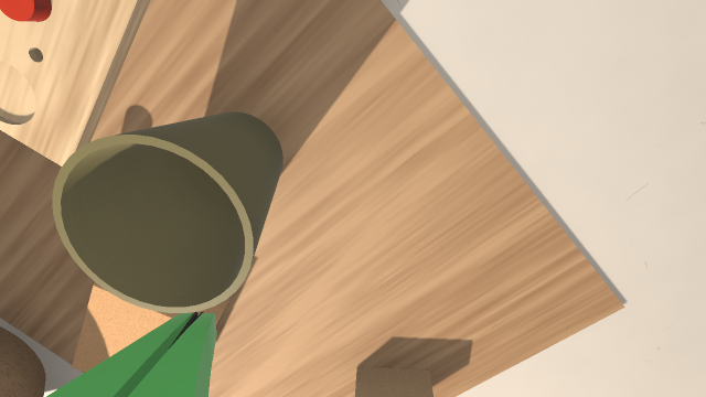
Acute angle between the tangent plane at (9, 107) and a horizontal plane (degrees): 0 deg
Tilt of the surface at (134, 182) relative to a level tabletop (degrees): 83 deg
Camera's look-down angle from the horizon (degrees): 66 deg
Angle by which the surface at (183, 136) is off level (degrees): 83 deg
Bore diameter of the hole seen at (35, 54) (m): 0.007 meters
